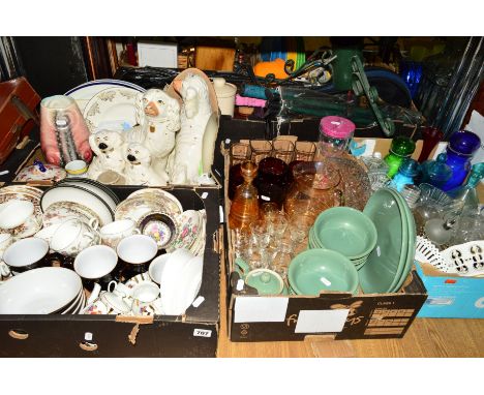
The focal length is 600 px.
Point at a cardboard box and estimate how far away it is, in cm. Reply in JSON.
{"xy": [318, 308], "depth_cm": 128.5}
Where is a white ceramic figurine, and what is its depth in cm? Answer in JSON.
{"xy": [193, 130], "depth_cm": 158.4}
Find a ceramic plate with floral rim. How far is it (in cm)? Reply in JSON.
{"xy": [95, 89], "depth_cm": 173.5}
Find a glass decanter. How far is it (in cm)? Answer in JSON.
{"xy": [245, 199], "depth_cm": 148.9}
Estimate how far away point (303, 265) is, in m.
1.376
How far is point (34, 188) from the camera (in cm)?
146.7
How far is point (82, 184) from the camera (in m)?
1.436
